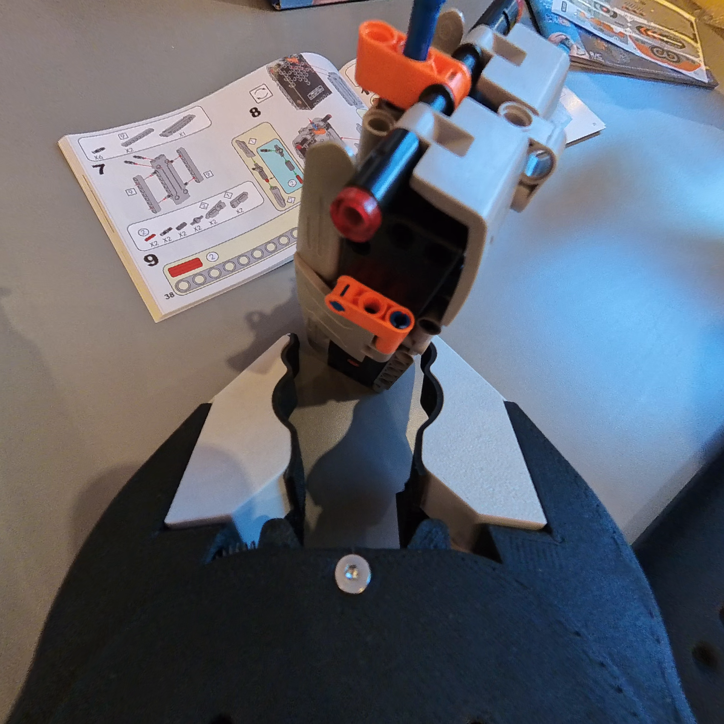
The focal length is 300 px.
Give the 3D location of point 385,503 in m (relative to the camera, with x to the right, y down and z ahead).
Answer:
(0.010, 0.064, 0.137)

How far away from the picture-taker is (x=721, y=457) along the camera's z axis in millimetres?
166

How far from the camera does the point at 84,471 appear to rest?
0.124m

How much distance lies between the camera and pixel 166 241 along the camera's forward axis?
0.159m

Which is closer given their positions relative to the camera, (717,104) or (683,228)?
(683,228)

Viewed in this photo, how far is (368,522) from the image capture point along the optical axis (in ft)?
0.440

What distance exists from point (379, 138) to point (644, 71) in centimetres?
41.7

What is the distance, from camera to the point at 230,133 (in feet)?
0.601

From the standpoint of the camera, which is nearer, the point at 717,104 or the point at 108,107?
the point at 108,107

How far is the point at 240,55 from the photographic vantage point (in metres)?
0.213

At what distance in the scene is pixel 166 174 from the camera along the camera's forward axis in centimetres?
17.2

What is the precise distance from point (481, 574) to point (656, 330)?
228 millimetres

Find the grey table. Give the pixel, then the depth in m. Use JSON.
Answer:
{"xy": [587, 313], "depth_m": 0.190}

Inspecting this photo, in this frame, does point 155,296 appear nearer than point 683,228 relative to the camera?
Yes

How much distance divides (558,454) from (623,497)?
12.6 cm

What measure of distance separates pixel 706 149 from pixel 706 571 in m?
0.344

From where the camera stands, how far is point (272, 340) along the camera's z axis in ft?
0.503

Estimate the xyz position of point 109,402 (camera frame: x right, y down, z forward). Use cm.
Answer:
(-11.0, 1.8, 13.3)
